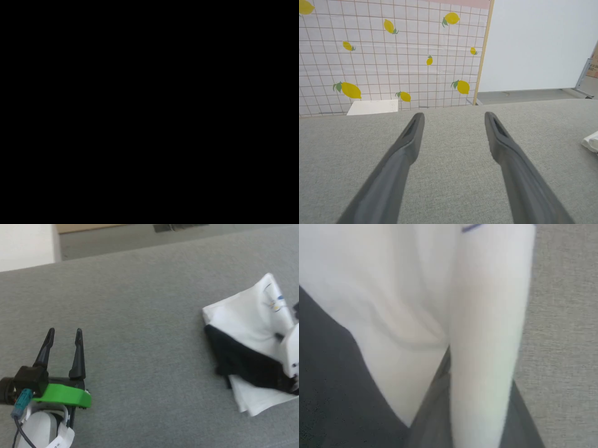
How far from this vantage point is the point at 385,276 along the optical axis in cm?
13.5

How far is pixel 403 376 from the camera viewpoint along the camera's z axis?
0.139 meters

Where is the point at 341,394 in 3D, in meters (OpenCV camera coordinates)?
(-0.068, 0.037, 0.147)

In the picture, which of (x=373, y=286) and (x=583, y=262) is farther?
(x=583, y=262)

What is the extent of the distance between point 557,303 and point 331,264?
14.9cm

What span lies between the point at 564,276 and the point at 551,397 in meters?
0.087

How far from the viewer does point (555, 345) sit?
0.148m

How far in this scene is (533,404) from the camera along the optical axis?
5.69 inches

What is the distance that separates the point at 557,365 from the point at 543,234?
3.84 inches

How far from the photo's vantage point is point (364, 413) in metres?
0.145

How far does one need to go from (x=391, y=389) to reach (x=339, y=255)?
8.6 cm

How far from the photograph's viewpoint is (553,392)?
14.6 cm

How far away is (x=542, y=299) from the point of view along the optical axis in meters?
0.152

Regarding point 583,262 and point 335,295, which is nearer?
point 335,295

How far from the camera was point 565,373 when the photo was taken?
0.482 feet

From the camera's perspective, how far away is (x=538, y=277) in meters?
0.153

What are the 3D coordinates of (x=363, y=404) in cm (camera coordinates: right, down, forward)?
(-5.3, 4.3, 14.5)

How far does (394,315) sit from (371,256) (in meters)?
0.039

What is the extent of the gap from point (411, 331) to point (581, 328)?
11.7 cm

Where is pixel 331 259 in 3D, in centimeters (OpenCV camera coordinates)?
(-6.9, -4.5, 13.3)
